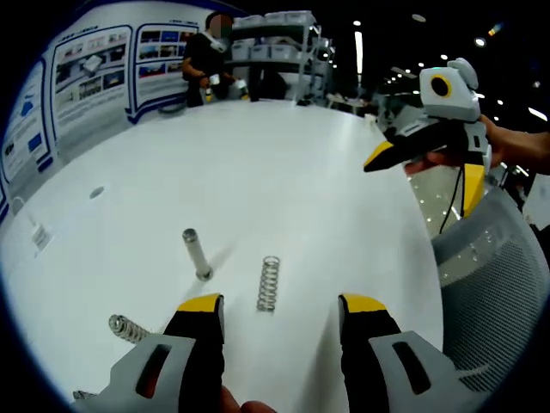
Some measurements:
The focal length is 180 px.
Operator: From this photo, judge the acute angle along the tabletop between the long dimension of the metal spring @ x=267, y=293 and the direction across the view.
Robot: roughly 85 degrees
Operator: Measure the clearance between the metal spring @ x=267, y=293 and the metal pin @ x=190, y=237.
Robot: roughly 0.046 m
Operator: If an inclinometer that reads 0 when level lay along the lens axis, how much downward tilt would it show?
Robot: roughly 39 degrees
